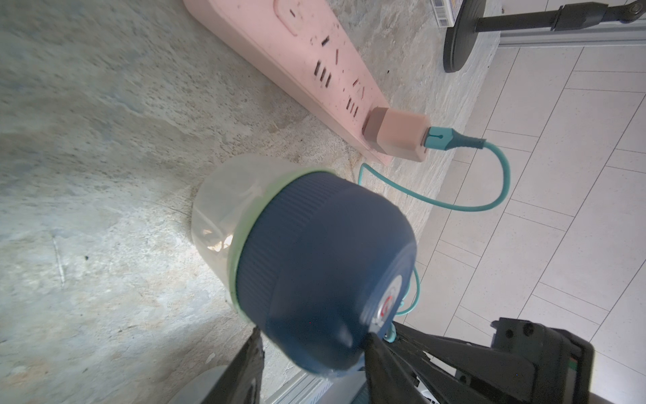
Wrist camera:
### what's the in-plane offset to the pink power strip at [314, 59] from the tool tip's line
0.1 centimetres right, 10.3 centimetres up

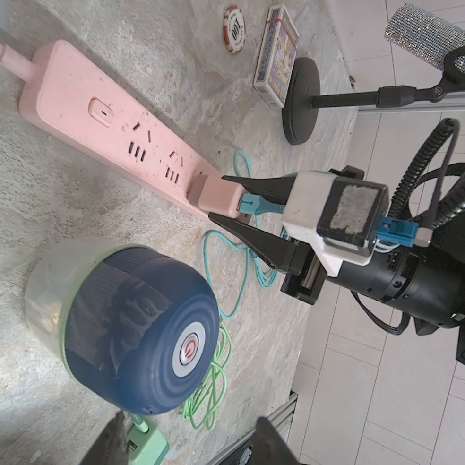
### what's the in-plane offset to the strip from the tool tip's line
5.5 centimetres left, 6.7 centimetres up

